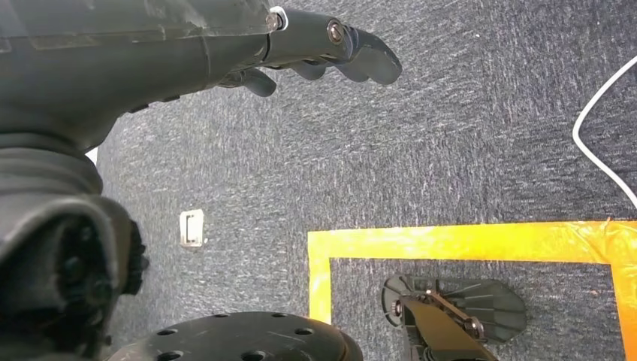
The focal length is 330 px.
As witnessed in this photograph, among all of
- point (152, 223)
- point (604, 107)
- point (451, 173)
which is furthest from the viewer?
point (152, 223)

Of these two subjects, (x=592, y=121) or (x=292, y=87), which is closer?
(x=592, y=121)

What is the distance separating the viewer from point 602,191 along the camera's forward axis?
1.656 ft

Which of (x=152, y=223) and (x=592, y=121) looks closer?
(x=592, y=121)

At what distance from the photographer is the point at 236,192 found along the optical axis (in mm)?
1037

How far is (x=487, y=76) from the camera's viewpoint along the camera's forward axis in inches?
24.47

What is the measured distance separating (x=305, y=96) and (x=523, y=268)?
2.094 ft

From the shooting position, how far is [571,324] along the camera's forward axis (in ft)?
1.69

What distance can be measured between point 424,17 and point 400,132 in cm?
25.6

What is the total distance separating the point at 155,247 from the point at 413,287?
1089 mm

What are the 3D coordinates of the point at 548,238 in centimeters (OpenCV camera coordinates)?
(38.8, 9.4, 54.1)

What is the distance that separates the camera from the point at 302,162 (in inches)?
34.68

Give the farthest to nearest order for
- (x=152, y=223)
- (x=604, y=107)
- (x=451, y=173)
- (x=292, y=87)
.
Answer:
(x=152, y=223) → (x=292, y=87) → (x=451, y=173) → (x=604, y=107)

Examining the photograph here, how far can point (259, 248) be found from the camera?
0.96m

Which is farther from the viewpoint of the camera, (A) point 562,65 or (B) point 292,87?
(B) point 292,87

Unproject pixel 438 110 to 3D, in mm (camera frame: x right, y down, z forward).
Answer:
(250, -148, 673)

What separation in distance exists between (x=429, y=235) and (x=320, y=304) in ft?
1.09

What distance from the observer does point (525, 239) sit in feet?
1.84

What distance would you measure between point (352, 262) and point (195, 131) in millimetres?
779

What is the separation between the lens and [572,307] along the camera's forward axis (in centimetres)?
51.5

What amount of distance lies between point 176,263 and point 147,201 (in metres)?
0.35

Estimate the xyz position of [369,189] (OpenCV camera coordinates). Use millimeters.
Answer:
(119, 17, 756)

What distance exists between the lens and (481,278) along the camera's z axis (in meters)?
0.60
